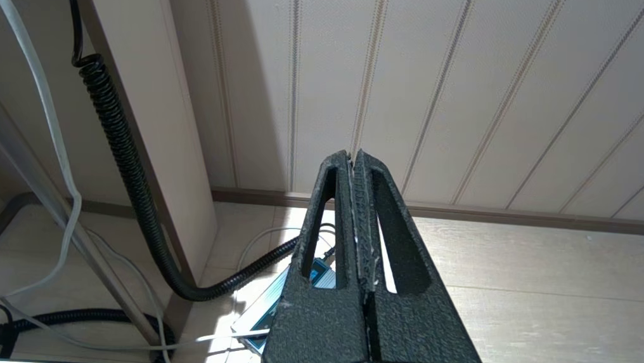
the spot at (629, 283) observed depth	81.9 centimeters.
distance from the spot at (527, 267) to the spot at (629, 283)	19.8 centimeters.
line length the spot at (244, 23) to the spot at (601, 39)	50.6 centimeters.
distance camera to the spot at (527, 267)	83.5 centimeters.
